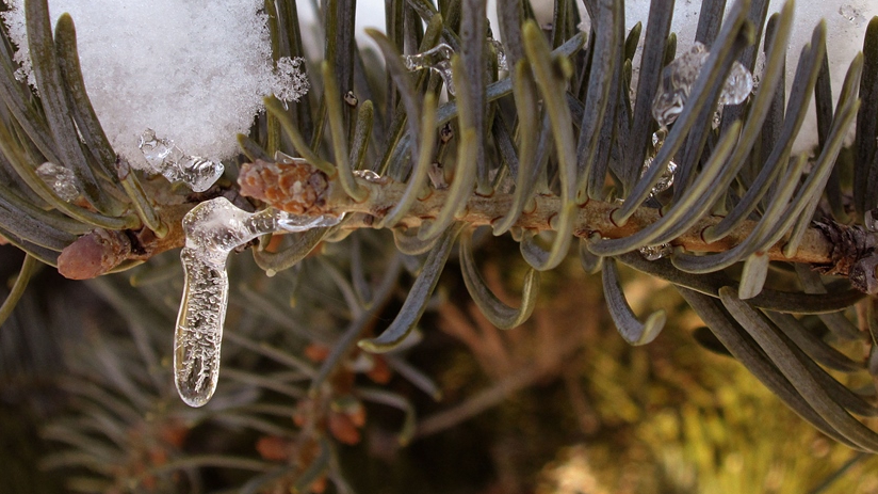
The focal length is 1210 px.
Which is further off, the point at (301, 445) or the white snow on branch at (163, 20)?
point at (301, 445)
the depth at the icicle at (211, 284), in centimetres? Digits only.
12.6
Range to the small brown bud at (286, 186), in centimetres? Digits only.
11.6
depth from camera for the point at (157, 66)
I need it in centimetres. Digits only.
13.0
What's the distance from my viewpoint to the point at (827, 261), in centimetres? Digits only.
13.1
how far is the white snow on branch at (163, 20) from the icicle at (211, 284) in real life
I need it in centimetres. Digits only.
2.9
